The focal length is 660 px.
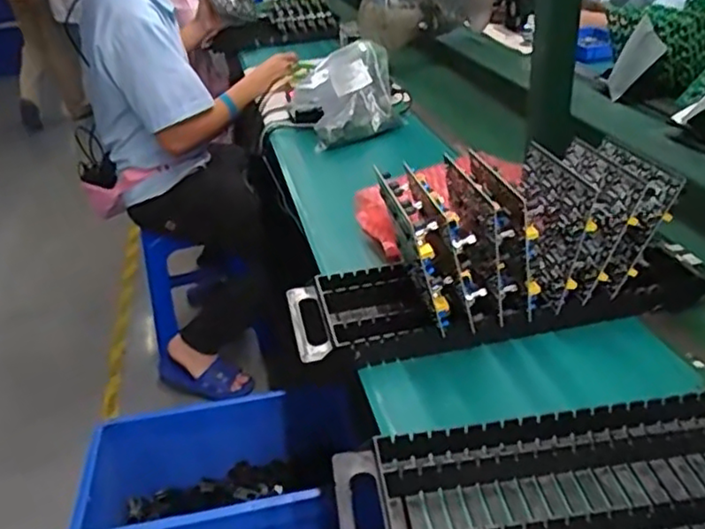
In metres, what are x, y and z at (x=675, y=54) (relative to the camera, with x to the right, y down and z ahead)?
(0.615, -0.400, 1.253)

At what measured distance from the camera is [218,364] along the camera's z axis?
1762mm

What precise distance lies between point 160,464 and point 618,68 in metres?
1.27

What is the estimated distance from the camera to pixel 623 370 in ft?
2.18

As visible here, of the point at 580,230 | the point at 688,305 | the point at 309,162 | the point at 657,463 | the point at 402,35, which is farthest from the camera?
the point at 402,35

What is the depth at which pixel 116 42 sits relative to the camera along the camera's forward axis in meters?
1.36

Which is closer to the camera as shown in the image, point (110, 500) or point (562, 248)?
point (562, 248)

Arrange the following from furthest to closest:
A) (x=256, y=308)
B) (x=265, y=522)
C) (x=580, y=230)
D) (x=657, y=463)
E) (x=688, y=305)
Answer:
(x=256, y=308), (x=265, y=522), (x=688, y=305), (x=580, y=230), (x=657, y=463)

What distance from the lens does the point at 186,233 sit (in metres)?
1.65

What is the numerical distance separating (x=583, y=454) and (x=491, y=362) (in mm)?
168

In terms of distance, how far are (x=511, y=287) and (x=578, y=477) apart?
0.666 feet

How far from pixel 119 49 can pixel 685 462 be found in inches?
50.97

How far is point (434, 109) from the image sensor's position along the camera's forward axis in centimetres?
171.3

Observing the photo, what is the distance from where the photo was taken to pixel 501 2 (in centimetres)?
186.5

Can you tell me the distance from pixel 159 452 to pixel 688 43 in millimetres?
1363

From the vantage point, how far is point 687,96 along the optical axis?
1.17m

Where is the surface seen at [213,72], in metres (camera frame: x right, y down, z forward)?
(-0.466, -0.642, 2.191)

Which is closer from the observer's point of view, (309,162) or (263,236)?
(309,162)

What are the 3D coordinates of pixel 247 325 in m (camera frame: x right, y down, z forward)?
(-0.291, 0.170, 1.808)

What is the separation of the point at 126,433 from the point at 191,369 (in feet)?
1.18

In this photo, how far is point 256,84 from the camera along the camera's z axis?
1492mm

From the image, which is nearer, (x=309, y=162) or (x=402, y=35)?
(x=309, y=162)

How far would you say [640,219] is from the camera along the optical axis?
651 millimetres
